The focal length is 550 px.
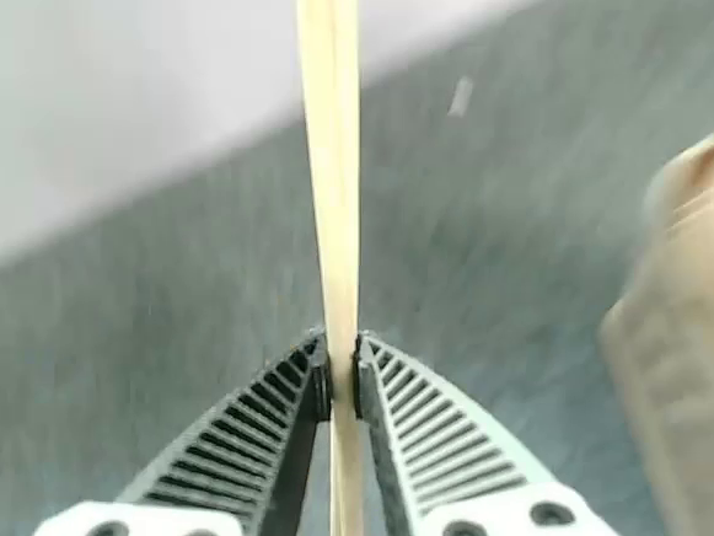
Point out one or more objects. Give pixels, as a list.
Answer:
- wooden chopstick (326, 155)

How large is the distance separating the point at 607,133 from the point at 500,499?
31.0 cm

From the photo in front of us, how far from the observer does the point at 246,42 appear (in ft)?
1.068

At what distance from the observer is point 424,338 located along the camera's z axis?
33.0 cm

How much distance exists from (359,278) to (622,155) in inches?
6.86

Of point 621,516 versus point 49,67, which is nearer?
point 621,516

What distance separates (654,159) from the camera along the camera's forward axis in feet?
1.049

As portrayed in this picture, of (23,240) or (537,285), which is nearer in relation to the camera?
(537,285)

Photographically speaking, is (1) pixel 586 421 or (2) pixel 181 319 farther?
(2) pixel 181 319

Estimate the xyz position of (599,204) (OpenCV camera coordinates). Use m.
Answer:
(0.141, -0.037, 0.322)

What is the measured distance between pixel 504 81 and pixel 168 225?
0.851 feet

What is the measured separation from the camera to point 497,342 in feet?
1.038

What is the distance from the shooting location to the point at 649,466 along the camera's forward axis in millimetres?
266

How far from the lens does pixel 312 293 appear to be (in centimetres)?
36.3

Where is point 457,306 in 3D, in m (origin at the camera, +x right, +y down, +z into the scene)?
(0.060, 0.023, 0.330)

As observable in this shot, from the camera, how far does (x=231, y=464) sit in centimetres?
9.0

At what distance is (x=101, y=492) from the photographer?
0.363 m

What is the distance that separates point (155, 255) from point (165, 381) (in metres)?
0.095
